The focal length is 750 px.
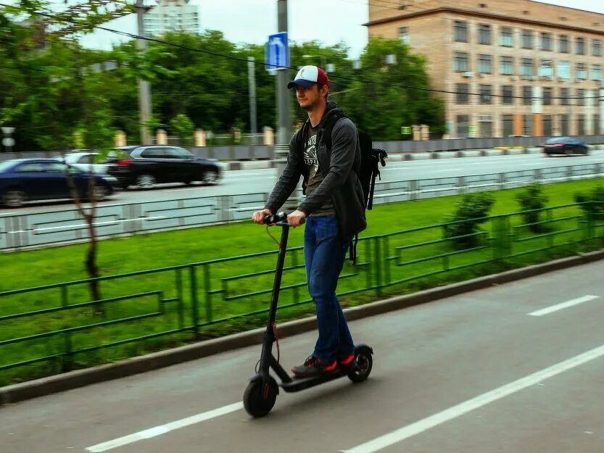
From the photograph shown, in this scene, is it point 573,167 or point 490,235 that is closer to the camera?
point 490,235

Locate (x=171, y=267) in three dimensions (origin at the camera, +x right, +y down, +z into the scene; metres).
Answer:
(-1.15, 0.37, 6.62)

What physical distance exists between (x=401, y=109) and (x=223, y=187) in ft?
120

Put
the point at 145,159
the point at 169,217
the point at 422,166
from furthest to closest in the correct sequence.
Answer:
the point at 422,166, the point at 145,159, the point at 169,217

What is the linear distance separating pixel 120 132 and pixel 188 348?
2.94 m

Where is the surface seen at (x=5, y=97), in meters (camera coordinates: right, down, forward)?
(-3.18, -1.39, 7.99)

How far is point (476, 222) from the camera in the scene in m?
10.1

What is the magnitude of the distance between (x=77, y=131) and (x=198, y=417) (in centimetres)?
373

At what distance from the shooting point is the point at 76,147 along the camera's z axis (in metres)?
7.38

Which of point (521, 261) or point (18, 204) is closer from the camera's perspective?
point (521, 261)

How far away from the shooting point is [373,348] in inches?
248

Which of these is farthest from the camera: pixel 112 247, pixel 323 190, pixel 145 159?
pixel 145 159

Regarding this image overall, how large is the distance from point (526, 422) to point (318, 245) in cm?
161

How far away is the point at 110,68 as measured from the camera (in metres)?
7.33

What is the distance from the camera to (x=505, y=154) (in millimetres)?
52028

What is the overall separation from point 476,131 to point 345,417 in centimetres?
7301

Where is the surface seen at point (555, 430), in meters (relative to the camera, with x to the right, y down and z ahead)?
(1.43, 1.15, 4.27)

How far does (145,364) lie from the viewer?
5.85 m

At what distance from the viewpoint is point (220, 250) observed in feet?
38.4

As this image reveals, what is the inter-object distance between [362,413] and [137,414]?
1426 mm

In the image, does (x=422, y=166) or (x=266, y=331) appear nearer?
(x=266, y=331)

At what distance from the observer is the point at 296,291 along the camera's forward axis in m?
7.54

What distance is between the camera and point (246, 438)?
4266mm
